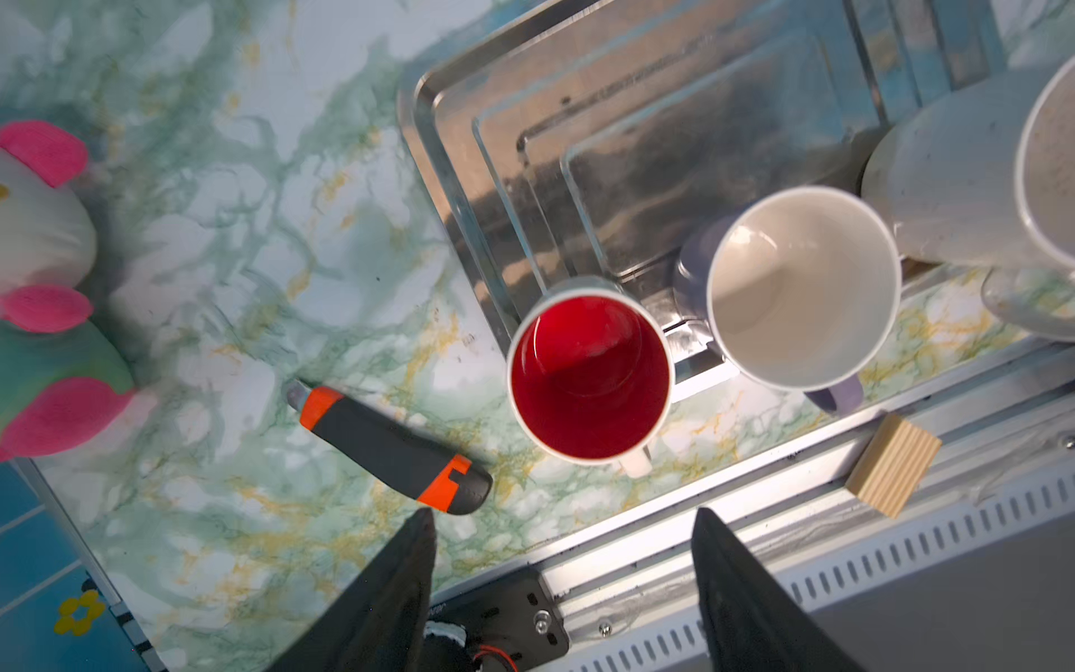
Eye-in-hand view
If you guide a person facing the camera toward the cream cup at (954, 191) by clock directions, with 12 straight ahead, is it closer to 9 o'clock or 3 o'clock?
Answer: 9 o'clock.
Suppose the red-inside cup at (590, 378) gets towed away from the cream cup at (954, 191). Which side of the red-inside cup at (590, 378) is at the front, right or left?
Answer: Left.
Which of the red-inside cup at (590, 378) or the lavender cup at (803, 288) would a right-to-left scan of the image pass over second?
Answer: The red-inside cup.
